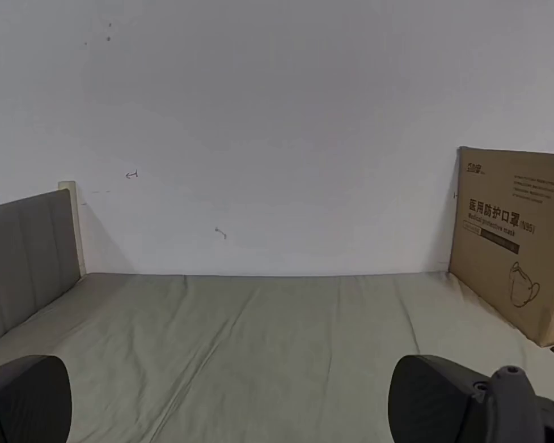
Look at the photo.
How far is the spot at pixel (318, 120) from me, looking through this camera? Tell me briefly.
Depth: 43.1 inches.

I'd like the distance from the camera to the spot at pixel (206, 122). Answer in a sentence.
The spot at pixel (206, 122) sits about 42.5 inches away.

Tell me if the spot at pixel (87, 279) is nearer to the camera than 60 inches.
Yep

which one is more distant the spot at pixel (306, 339) or the spot at pixel (301, 33)
Tell me briefly.
the spot at pixel (301, 33)

Is the gap between the camera and the spot at pixel (430, 315) smaller than 20 inches?
Nope

From where this photo was taken, how far away is the spot at pixel (347, 118)? Tell me briefly.
Approximately 43.2 inches.

